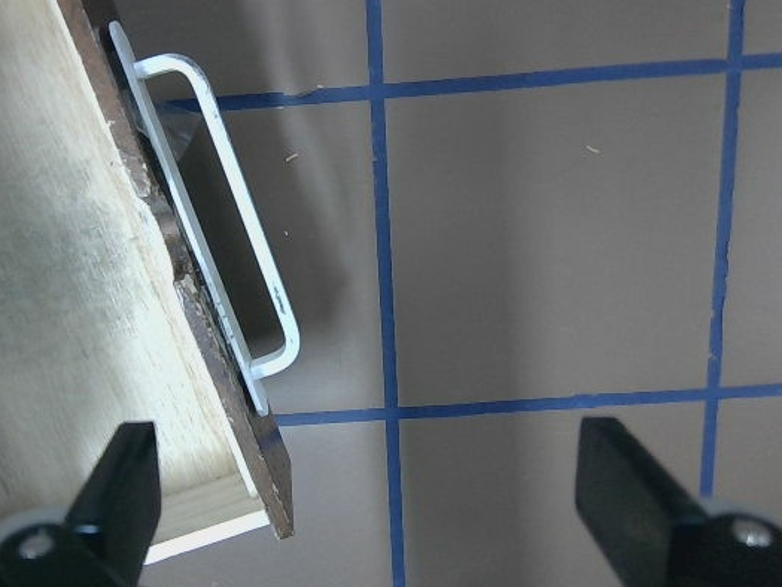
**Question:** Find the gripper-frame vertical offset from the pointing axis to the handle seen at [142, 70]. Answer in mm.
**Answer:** up 91

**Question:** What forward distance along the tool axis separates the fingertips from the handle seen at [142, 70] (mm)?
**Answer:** 176

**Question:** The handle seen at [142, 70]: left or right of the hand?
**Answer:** left

